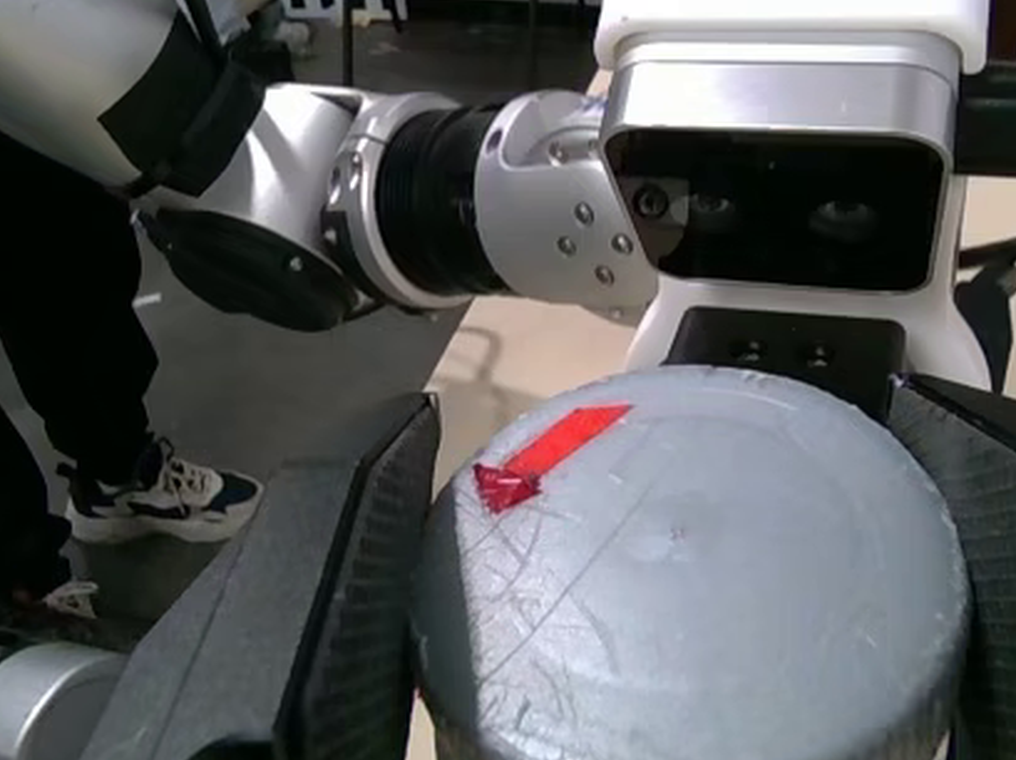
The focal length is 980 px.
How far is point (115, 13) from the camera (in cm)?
26.2
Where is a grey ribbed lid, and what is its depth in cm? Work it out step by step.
Position in the image: (684, 577)
Edges: (415, 612), (961, 636)
Size in the image = √((961 - 415)² + (636 - 612)²) = 547 px
Physical size ≈ 4.2 cm
Depth = focal length · physical size / size in the image = 980 · 4.2 / 547 = 7.5 cm
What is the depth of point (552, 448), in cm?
8.8
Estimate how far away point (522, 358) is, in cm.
43.4
